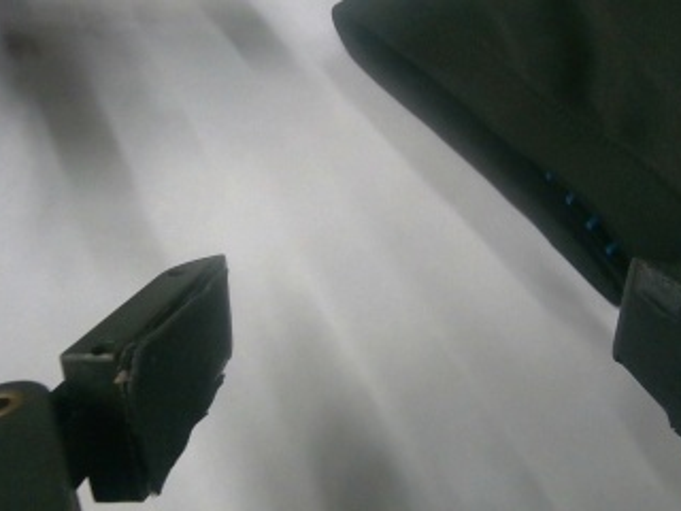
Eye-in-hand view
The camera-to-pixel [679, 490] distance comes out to 114 mm.
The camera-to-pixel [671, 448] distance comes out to 119 mm.
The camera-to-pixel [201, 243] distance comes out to 165 mm.
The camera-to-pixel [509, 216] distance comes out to 162 mm.
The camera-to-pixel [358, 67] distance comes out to 210 mm.
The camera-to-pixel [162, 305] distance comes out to 74 mm.
